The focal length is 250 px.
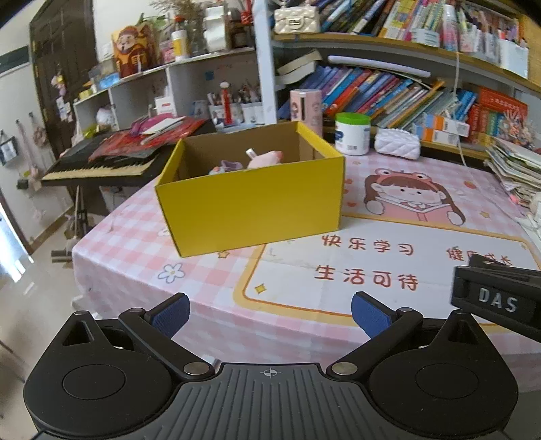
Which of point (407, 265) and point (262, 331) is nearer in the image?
point (262, 331)

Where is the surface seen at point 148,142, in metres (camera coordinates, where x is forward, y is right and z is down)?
(0.679, -0.379, -0.282)

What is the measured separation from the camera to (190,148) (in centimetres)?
45.3

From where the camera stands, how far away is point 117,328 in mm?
79

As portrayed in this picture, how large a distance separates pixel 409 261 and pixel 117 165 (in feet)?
2.642

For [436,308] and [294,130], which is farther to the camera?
[294,130]

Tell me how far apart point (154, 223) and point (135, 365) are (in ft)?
1.359

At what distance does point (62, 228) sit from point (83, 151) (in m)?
1.593

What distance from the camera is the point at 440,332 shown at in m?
0.068

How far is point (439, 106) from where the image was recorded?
0.568 m

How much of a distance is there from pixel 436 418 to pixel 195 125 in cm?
86.1

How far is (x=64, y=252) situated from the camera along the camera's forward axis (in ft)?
3.829

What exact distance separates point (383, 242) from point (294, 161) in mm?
258

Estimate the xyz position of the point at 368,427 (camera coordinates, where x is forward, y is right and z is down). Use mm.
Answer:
(38, 20, 40)

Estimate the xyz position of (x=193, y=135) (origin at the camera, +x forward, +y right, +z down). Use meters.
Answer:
(0.715, -0.243, -0.305)

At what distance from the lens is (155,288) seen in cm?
30.7

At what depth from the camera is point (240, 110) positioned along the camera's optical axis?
89.9 centimetres

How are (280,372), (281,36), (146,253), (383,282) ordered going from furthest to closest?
(281,36), (146,253), (383,282), (280,372)

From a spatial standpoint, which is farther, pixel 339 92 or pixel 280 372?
pixel 339 92

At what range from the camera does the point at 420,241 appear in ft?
1.106

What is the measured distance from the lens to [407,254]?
318mm

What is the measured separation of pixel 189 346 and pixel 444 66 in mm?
996

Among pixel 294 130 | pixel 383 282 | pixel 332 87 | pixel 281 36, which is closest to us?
pixel 383 282
